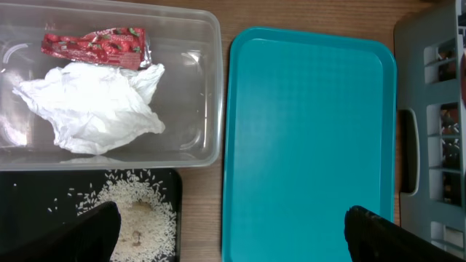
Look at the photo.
**Question:** Give me the fingertip distance to the red wrapper @ (113, 46).
(1) 8.0 in (2) 12.6 in
**Answer:** 2

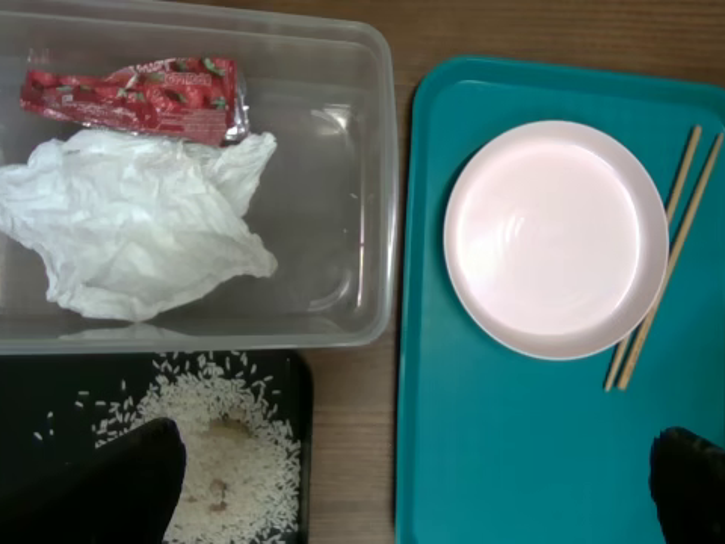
**Question:** Give me the fingertip distance to the red wrapper @ (171, 97).
(1) 23.7 in (2) 12.4 in
**Answer:** 2

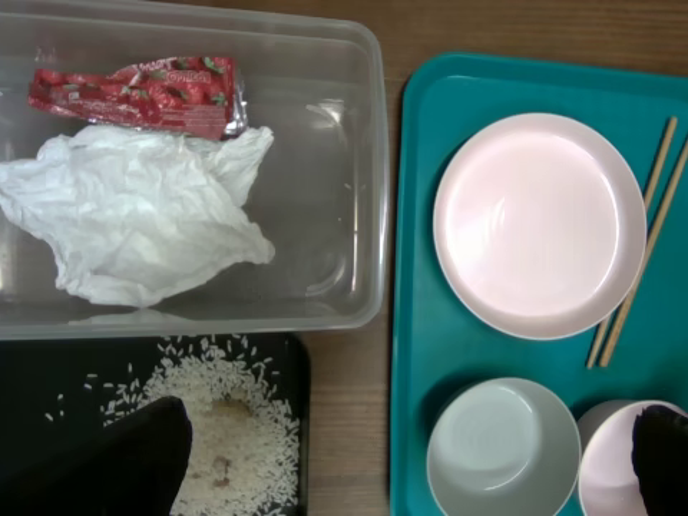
**Question:** Give me the fingertip distance to the red wrapper @ (169, 93).
(1) 5.6 in (2) 12.5 in (3) 8.4 in
**Answer:** 2

